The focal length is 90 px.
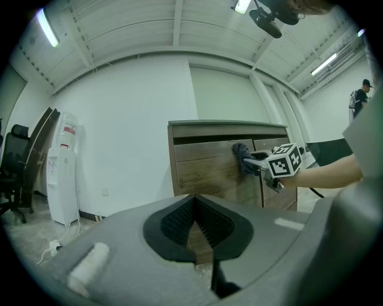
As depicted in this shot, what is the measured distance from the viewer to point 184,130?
0.334 m

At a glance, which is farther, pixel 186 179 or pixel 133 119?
pixel 133 119

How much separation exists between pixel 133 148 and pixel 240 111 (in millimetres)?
1551

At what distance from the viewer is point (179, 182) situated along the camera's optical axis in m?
0.292

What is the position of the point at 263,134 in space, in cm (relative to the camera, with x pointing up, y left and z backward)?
(8.9, -38.2, -39.6)

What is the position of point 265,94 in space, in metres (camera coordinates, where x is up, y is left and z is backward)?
(1.161, -1.527, -1.354)

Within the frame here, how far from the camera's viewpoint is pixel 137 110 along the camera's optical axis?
86.9cm

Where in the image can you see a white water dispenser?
(62, 168)

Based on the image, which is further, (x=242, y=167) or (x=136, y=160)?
(x=136, y=160)

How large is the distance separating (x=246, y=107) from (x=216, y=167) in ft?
5.003

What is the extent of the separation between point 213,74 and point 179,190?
197.1 centimetres

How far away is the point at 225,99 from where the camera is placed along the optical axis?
127.1 cm

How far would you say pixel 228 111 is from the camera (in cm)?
122.3

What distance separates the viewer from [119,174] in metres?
0.715

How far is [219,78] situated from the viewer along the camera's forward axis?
54.34 inches

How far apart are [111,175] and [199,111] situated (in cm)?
126.3

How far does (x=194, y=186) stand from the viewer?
0.977 feet
